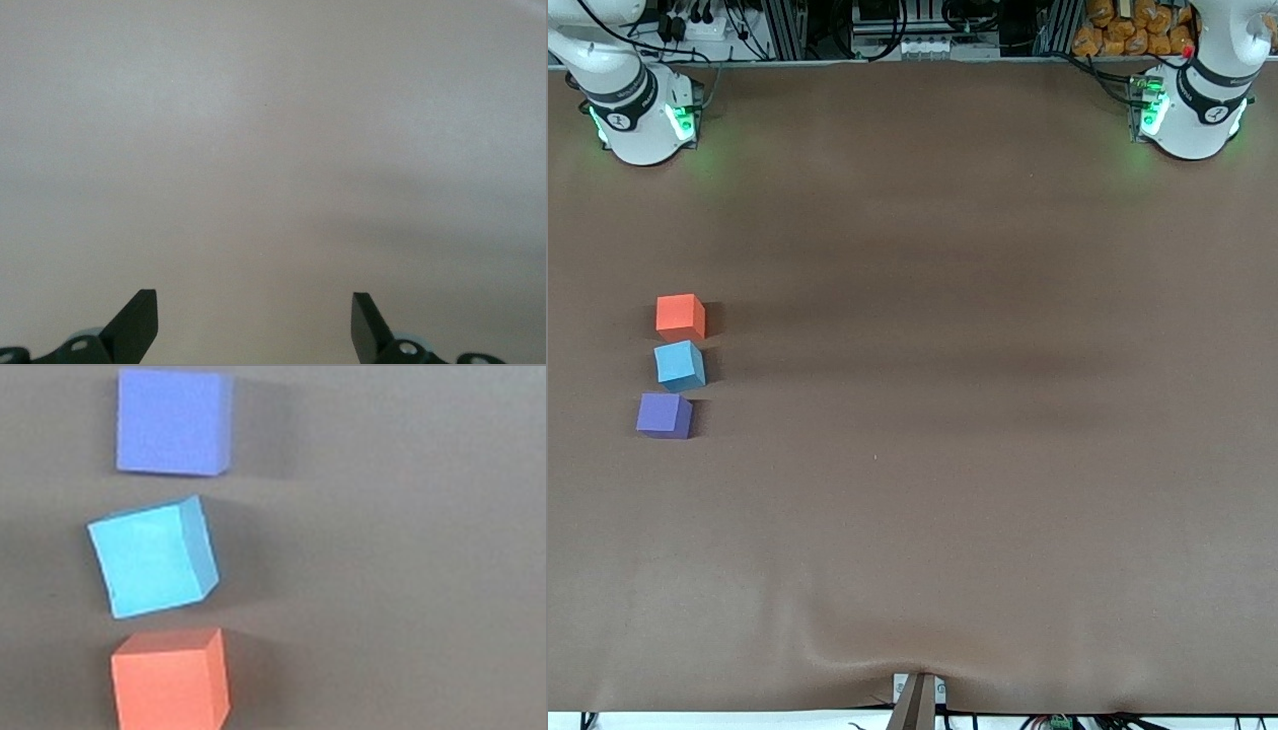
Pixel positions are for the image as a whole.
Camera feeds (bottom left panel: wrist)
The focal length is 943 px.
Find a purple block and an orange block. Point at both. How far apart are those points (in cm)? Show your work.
Purple block: pixel (170, 420), depth ≈ 55.4 cm
Orange block: pixel (168, 687), depth ≈ 59.9 cm
Gap in the image plane ≈ 16.1 cm
Depth gap = 59.9 - 55.4 = 4.5 cm
Distance = sqrt(gap in the image plane^2 + depth gap^2) = sqrt(16.1^2 + 4.5^2) = 16.7 cm
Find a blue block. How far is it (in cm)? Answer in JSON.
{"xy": [154, 556], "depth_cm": 57.6}
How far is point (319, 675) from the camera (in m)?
0.66
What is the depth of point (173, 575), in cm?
57.9
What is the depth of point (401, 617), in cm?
64.3
